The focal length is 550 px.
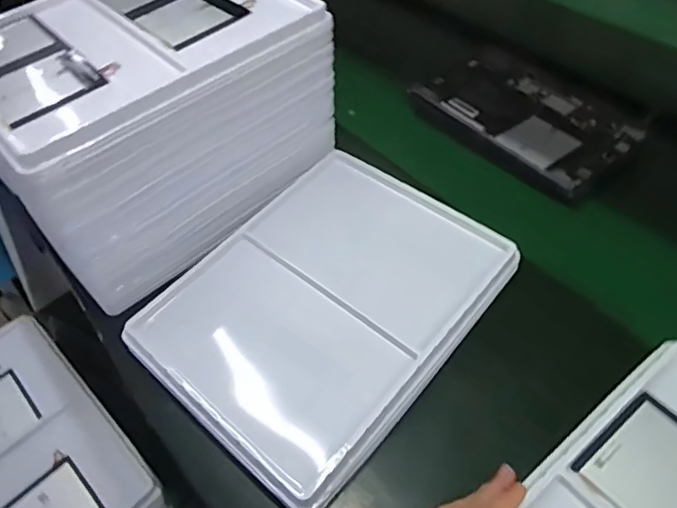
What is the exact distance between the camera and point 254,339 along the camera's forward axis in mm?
574

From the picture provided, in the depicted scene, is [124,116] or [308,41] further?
[308,41]

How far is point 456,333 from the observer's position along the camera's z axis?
1.707 feet

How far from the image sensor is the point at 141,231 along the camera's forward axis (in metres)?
0.516

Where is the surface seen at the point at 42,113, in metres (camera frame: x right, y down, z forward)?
(-0.250, -0.119, 0.438)

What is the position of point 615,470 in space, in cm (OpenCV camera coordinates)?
(19.4, 15.2, 41.9)

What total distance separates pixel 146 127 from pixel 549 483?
1.355ft

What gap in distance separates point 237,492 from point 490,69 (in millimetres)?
626

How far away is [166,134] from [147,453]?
36.5 centimetres

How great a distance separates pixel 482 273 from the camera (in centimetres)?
55.1

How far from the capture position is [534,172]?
0.655m

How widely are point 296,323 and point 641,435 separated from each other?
31.0 cm

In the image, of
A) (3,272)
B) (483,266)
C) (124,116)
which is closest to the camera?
(124,116)

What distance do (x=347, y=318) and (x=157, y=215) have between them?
22.1 centimetres

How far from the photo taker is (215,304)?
565mm

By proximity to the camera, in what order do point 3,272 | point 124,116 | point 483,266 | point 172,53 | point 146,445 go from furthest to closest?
point 3,272, point 146,445, point 483,266, point 172,53, point 124,116

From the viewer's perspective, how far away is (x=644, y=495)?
40.9 cm

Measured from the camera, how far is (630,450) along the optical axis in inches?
16.77

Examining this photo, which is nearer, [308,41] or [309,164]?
[308,41]

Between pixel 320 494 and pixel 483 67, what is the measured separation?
23.66 inches

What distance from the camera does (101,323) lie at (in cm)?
54.8

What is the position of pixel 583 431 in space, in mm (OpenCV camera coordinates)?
(180, 131, 437)

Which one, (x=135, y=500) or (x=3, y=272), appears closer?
(x=135, y=500)
